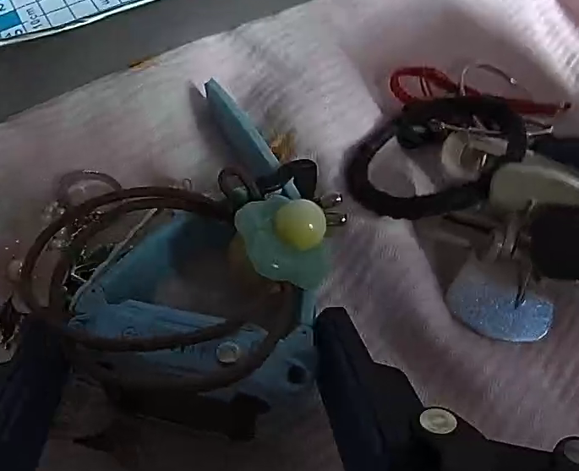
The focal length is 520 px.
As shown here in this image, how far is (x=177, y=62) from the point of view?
174 mm

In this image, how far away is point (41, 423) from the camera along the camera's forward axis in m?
0.085

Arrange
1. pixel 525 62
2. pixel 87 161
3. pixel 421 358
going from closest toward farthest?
pixel 421 358 < pixel 87 161 < pixel 525 62

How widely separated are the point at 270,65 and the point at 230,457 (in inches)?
5.14

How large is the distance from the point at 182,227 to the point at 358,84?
92 mm

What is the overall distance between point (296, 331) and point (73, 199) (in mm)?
80

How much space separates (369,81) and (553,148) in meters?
0.070

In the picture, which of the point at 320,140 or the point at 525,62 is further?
the point at 525,62

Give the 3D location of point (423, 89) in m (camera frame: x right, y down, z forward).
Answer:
(0.052, -0.053, 0.186)

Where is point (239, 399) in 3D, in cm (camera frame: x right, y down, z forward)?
(-0.9, 3.3, 10.1)

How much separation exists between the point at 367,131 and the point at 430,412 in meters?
0.105

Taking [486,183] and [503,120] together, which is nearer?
[486,183]

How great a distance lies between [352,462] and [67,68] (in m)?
0.137

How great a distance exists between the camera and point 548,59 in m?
0.218

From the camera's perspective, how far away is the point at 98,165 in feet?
0.496

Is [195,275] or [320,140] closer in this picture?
[195,275]

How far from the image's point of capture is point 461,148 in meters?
0.160

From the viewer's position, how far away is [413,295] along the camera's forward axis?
139mm

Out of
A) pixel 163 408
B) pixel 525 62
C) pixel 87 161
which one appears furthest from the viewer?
pixel 525 62

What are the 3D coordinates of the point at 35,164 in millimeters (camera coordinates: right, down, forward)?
(-77, -21, 145)

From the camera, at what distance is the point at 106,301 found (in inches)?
4.18

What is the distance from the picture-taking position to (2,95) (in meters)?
0.138

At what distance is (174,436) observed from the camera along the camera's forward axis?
0.116 meters
